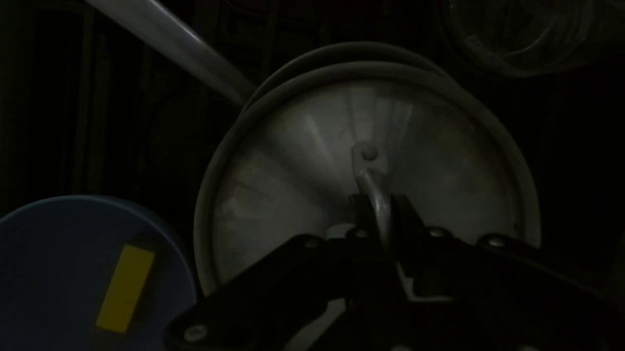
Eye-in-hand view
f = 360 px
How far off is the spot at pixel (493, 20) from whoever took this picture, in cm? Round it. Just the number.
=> 30
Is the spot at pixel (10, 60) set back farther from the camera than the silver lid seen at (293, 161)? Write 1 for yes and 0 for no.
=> 1
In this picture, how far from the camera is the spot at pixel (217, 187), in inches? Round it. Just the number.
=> 8
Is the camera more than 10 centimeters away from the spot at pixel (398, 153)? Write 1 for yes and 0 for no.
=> 1
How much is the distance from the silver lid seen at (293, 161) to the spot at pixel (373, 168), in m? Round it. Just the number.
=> 0.04
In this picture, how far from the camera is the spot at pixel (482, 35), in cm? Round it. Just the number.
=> 29
